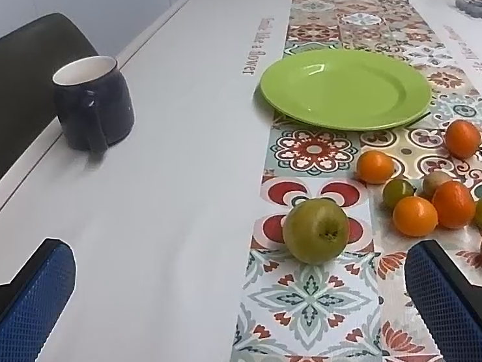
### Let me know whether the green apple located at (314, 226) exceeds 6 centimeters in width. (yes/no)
no

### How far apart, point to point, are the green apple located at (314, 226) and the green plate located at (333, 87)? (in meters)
Around 0.281 meters, point to point.

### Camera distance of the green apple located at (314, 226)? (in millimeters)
It's roughly 269 millimeters from the lens.

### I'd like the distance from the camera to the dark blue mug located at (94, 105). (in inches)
The depth is 15.3 inches.

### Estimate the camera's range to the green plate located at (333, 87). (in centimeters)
Its depth is about 51.3 centimeters.

